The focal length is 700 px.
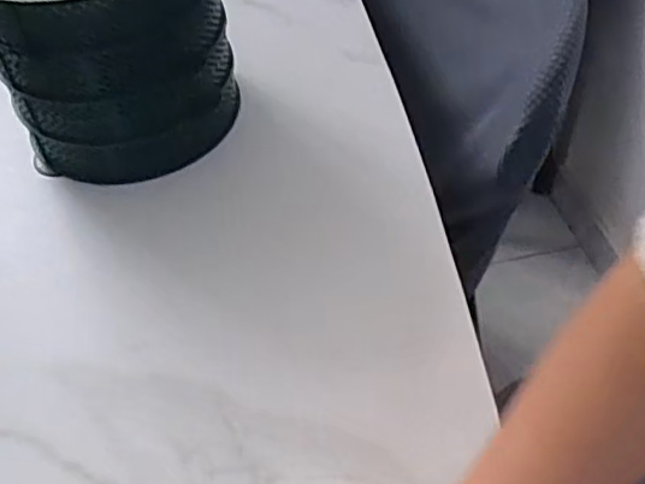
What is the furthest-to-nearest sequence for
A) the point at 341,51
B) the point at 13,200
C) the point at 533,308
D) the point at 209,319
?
the point at 533,308 → the point at 341,51 → the point at 13,200 → the point at 209,319

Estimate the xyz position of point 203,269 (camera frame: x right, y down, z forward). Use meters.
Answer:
(-0.107, 0.024, 0.630)

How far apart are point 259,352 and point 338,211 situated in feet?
0.582

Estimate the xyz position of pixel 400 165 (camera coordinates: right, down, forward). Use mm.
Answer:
(79, -79, 726)

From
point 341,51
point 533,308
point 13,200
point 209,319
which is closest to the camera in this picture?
point 209,319

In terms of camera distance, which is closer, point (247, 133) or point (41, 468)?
point (41, 468)

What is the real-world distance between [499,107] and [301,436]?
18.82 inches

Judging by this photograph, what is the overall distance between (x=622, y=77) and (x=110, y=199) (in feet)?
3.587

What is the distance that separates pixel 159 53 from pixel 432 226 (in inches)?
11.52

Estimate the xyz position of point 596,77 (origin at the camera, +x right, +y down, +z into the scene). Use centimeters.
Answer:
(53.0, -31.9, 138.4)

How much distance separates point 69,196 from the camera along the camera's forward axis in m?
0.681

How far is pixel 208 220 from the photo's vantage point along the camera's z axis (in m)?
0.659

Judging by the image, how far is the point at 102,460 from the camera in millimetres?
516

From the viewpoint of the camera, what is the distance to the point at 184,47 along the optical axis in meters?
0.614

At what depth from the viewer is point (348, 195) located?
69.7 cm

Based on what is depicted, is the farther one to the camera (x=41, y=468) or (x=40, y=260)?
(x=40, y=260)

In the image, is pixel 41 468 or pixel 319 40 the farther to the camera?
pixel 319 40

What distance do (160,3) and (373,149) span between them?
0.271m

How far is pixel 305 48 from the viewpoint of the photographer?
83.6 cm

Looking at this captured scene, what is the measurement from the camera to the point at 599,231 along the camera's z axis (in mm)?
1549

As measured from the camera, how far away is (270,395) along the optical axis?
0.547 metres

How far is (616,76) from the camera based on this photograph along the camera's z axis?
4.540 feet
